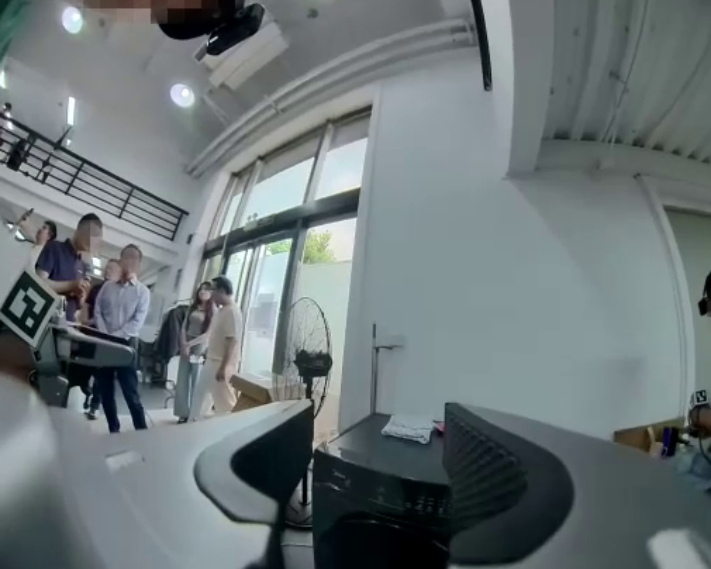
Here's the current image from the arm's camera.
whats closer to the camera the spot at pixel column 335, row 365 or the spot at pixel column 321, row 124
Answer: The spot at pixel column 335, row 365 is the nearer one.
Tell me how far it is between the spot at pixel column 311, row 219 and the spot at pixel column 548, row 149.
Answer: I get 220 centimetres.
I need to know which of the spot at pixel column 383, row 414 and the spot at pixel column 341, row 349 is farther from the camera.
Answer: It's the spot at pixel column 341, row 349.
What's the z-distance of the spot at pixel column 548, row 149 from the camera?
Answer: Its depth is about 99 centimetres.
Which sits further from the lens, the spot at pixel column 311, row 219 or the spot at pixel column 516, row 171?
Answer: The spot at pixel column 311, row 219 sits farther back.
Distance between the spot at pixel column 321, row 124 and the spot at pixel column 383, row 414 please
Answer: Roughly 365 centimetres in a straight line.
